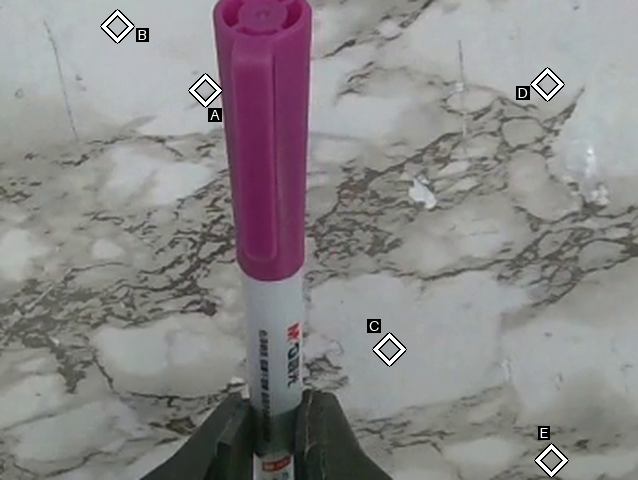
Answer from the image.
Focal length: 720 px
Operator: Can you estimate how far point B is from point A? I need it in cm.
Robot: 2.8 cm
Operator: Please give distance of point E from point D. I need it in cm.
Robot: 11.2 cm
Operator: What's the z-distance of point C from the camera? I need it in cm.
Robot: 20.3 cm
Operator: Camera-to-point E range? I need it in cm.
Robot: 21.1 cm
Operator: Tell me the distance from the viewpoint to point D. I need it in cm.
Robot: 21.5 cm
